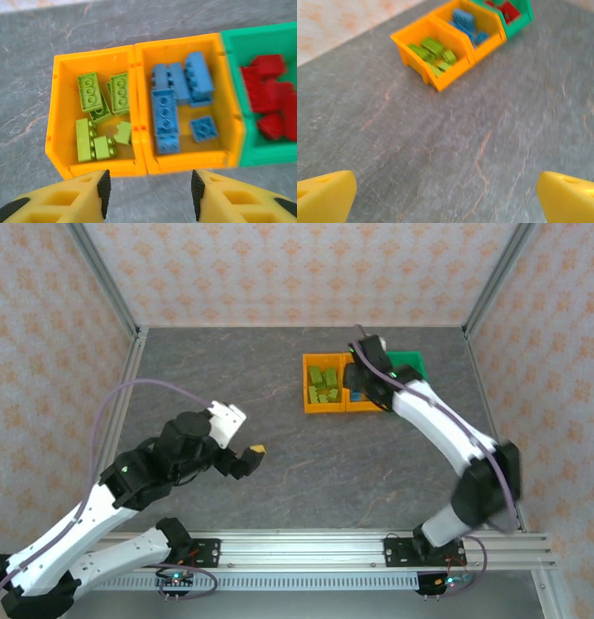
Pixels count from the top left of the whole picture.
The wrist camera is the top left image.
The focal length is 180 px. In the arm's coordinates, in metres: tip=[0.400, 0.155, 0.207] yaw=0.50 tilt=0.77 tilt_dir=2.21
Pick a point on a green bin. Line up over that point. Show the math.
Green bin: pixel (264, 155)
Spot straight below the gripper: (166, 171)
Offset right in the picture ≈ 0.128 m
Offset up in the picture ≈ 0.019 m
Picture right, in the arm's axes = (cos(yaw), sin(yaw)) = (cos(0.50), sin(0.50)) = (0.878, 0.479)
Picture up, in the arm's axes = (-sin(yaw), cos(yaw)) = (-0.479, 0.878)
Move = offset right × picture right + offset up × picture up = 0.128 × (0.878, 0.479) + 0.019 × (-0.479, 0.878) = (0.103, 0.078) m
Target = tip + move = (0.400, 0.155) + (0.103, 0.078) = (0.503, 0.233) m
Length of the move = √(0.103² + 0.078²) = 0.129 m
Lined up to begin with (within 0.02 m)? 0.129 ≥ 0.02, so no
